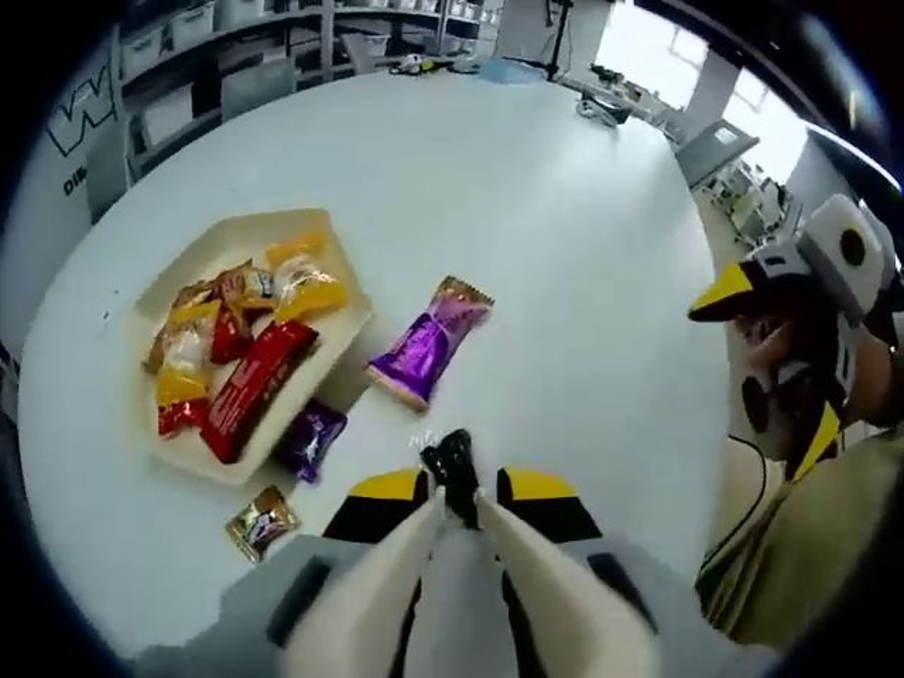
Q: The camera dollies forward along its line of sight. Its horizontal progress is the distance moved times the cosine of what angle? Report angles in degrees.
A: 58°.
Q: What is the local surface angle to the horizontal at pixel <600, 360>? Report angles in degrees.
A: 0°.
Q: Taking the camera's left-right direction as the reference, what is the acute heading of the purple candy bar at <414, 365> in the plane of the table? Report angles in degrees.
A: 58°.
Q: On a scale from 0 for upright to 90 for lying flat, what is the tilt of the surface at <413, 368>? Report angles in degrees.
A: 74°.
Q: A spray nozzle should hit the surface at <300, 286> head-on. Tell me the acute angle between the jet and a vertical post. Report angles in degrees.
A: 13°.
